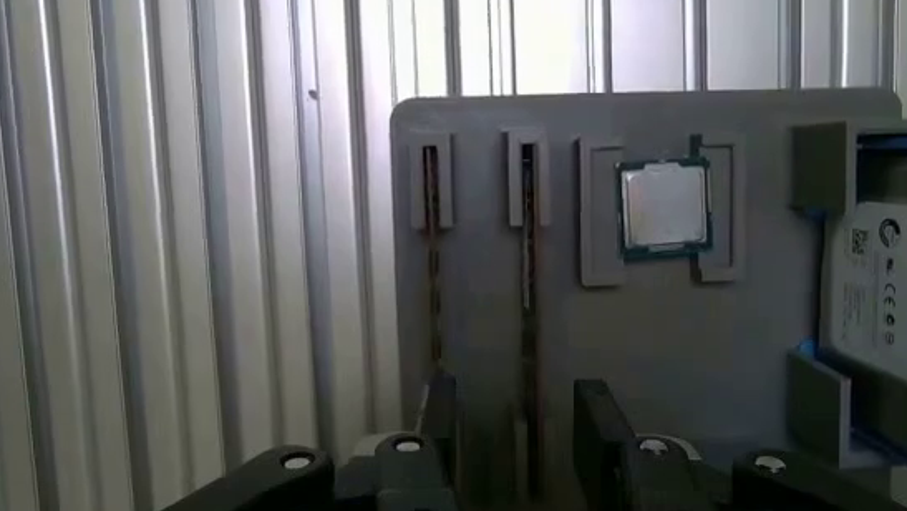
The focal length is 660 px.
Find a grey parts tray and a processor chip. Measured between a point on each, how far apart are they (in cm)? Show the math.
Grey parts tray: at (690, 337), depth: about 26.7 cm
Processor chip: at (664, 216), depth: about 25.2 cm
Gap in the image plane: about 5.2 cm
Depth gap = 26.7 - 25.2 = 1.5 cm
Total distance = sqrt(gap in the image plane^2 + depth gap^2) = sqrt(5.2^2 + 1.5^2) = 5.4 cm
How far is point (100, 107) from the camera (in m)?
0.263
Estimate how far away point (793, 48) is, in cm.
26.6
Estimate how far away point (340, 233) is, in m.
0.269
